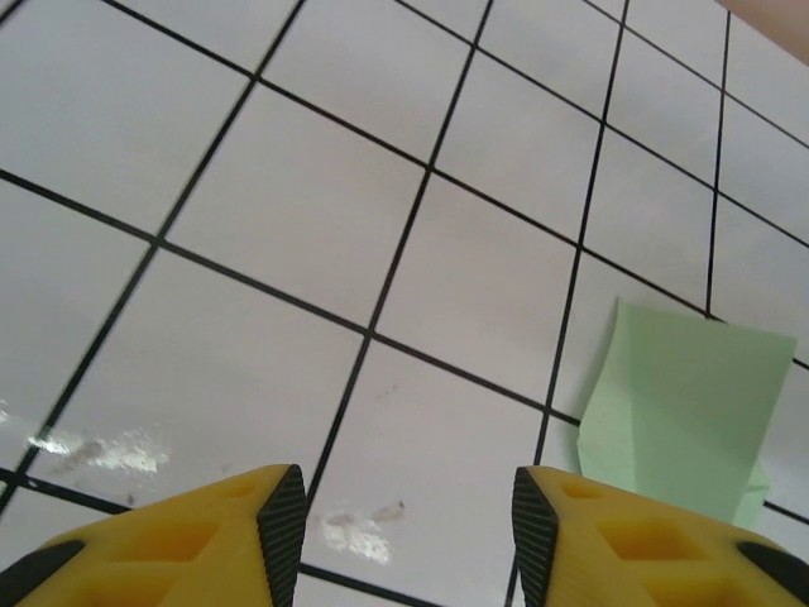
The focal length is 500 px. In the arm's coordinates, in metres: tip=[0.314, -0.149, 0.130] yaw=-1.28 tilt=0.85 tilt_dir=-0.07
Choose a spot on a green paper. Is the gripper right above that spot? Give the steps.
Green paper: at (687, 391)
Where the gripper would land: (293, 479)
Gap right in the image ≈ 0.220 m
Gap up in the image ≈ 0.047 m
Image right, in the arm's axes = (cos(yaw), sin(yaw)) = (cos(-1.28), sin(-1.28)) = (0.287, -0.958)
Image up, in the arm's axes = (-sin(yaw), cos(yaw)) = (0.958, 0.287)
Move = gap right × image right + gap up × image up = 0.220 × (0.287, -0.958) + 0.047 × (0.958, 0.287) = (0.108, -0.197) m
Target = tip + move = (0.314, -0.149) + (0.108, -0.197) = (0.422, -0.346) m
Length of the move = √(0.108² + (-0.197)²) = 0.225 m
Lined up (within 0.02 m)? 0.225 ≥ 0.02, so no
